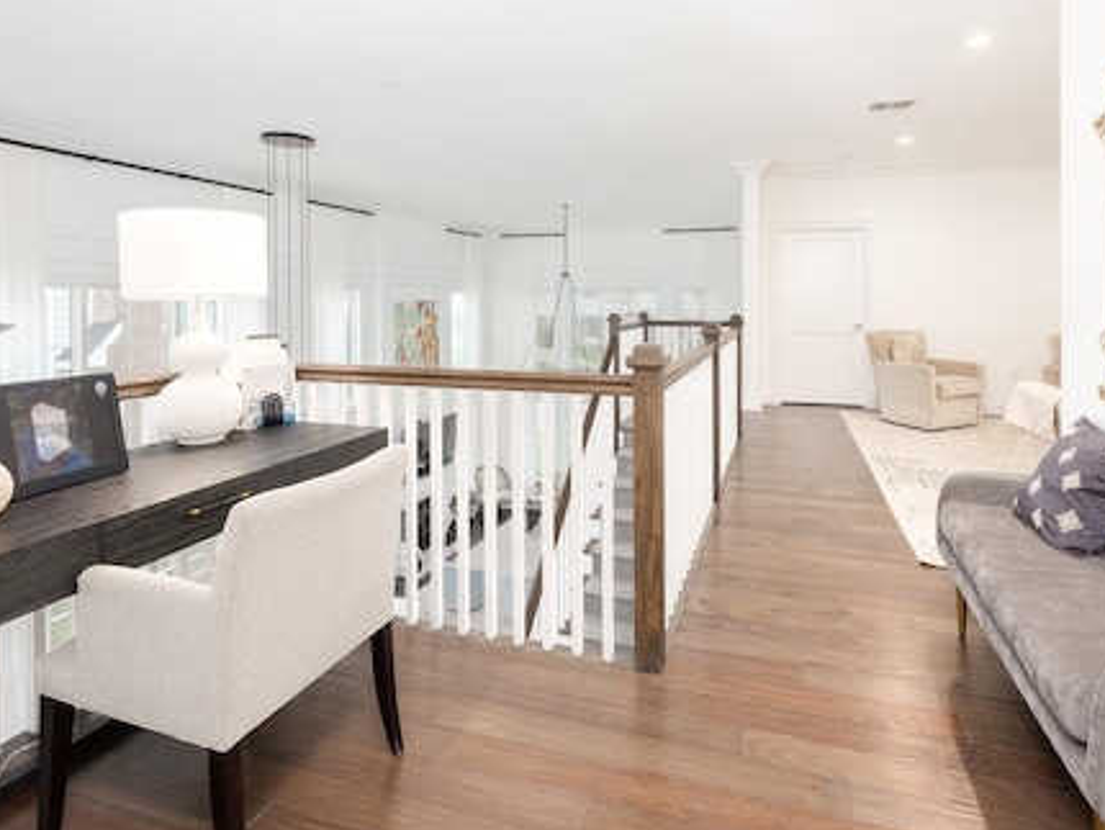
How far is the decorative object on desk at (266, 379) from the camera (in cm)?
241.2
